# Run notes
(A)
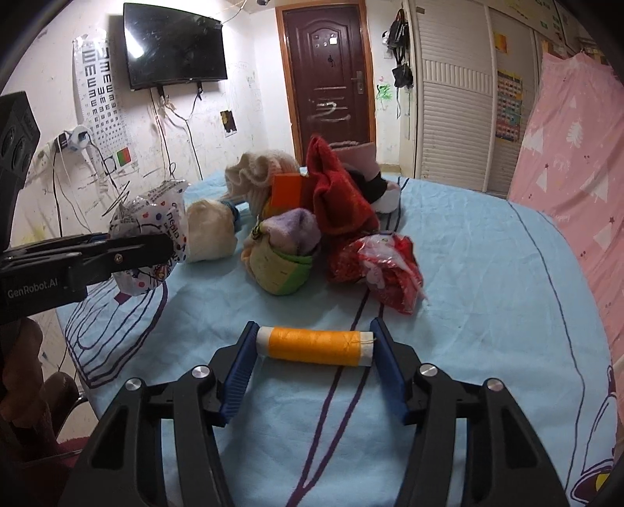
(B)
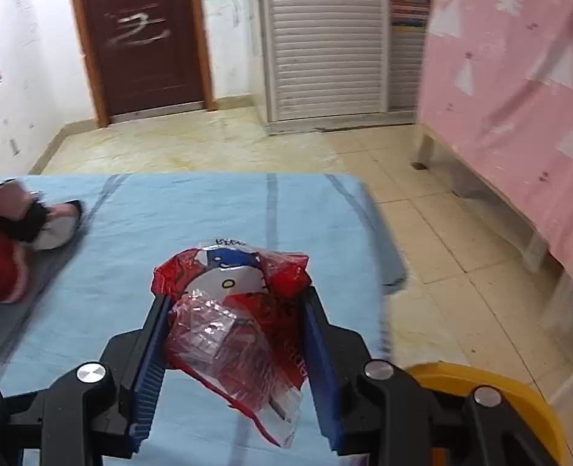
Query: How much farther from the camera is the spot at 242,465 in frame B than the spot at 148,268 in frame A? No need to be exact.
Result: 3 centimeters
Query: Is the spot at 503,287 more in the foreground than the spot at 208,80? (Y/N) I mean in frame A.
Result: Y
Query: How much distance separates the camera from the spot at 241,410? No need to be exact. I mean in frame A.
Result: approx. 10 centimeters
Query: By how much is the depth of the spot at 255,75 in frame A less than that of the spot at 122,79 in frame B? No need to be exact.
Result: 52 centimeters
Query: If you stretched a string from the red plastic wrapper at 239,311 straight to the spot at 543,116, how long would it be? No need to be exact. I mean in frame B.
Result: approx. 136 centimeters
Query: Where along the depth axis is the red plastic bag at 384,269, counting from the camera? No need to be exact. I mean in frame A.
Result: approx. 13 centimeters
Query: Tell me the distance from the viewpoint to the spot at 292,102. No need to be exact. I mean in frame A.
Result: approx. 209 centimeters
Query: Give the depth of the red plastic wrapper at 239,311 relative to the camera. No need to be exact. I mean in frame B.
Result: approx. 10 centimeters
